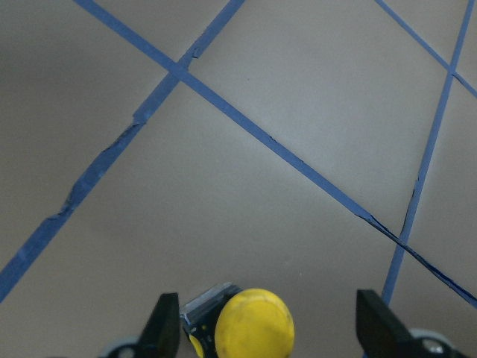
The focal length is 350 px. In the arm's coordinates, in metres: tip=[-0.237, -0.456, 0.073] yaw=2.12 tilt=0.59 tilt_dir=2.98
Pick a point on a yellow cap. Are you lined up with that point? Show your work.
Yellow cap: at (254, 328)
Spot straight below the gripper: (242, 303)
Gap right in the image ~ 0.004 m
Gap up in the image ~ -0.012 m
Image right, in the arm's axes = (cos(yaw), sin(yaw)) = (cos(2.12), sin(2.12)) = (-0.522, 0.853)
Image up, in the arm's axes = (-sin(yaw), cos(yaw)) = (-0.853, -0.522)
Move = gap right * image right + gap up * image up = 0.004 * (-0.522, 0.853) + (-0.012) * (-0.853, -0.522) = (0.008, 0.010) m
Goal = tip + move = (-0.237, -0.456) + (0.008, 0.010) = (-0.229, -0.446) m
Distance to move = sqrt(0.008**2 + 0.010**2) = 0.013 m
Lined up (within 0.02 m)? 0.013 < 0.02, so yes
